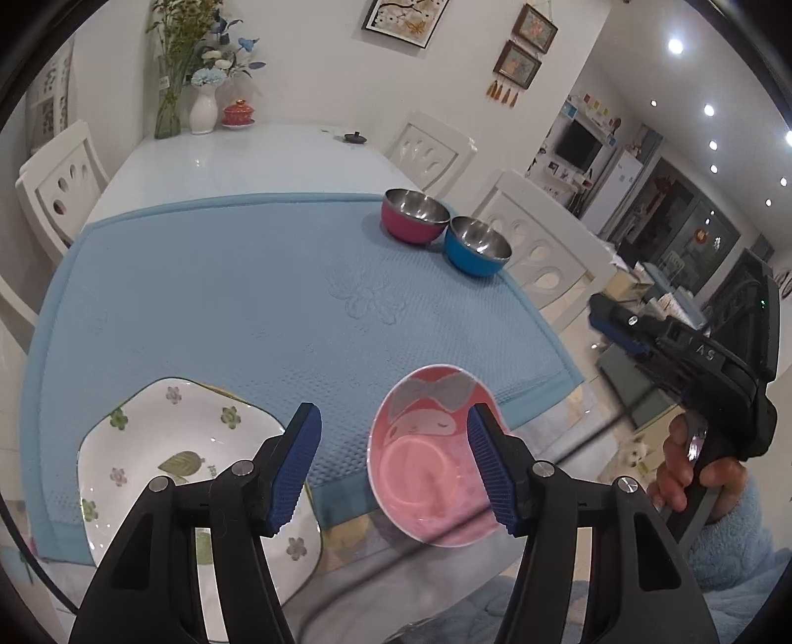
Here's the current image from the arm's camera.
Question: Would the red bowl at (414, 218) make it through a 200 mm-wide passage? Return a boolean.
Answer: True

Question: For this photo, is the white floral plate at (177, 428) or the pink cartoon plate at (424, 477) closer to the camera? Tell me briefly.
Answer: The white floral plate, I think.

